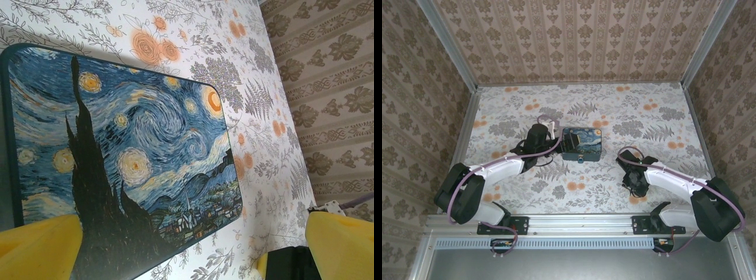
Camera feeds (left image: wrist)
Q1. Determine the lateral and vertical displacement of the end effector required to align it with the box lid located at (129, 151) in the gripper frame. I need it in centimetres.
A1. 3.8 cm left and 0.5 cm up to line up with the box lid located at (129, 151).

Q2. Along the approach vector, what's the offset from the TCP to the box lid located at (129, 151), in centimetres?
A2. 5.1 cm along the approach axis.

